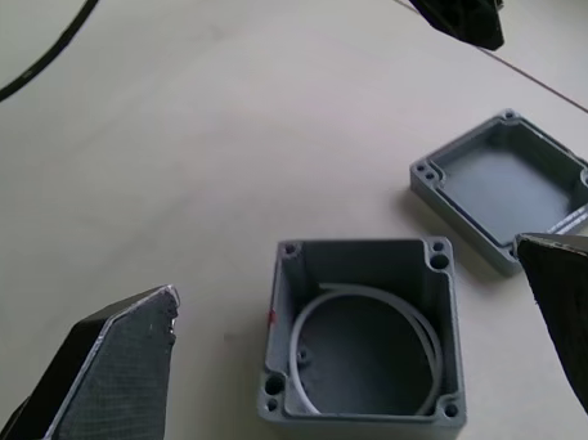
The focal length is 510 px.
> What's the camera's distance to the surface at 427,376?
about 7.8 inches
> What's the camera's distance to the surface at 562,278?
about 3.3 inches
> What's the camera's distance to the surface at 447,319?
about 7.5 inches
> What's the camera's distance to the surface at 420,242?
about 7.8 inches
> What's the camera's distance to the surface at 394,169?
about 11.1 inches
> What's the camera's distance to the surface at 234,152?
about 12.0 inches
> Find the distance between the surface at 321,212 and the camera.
about 10.6 inches
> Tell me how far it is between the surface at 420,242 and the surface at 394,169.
about 3.6 inches
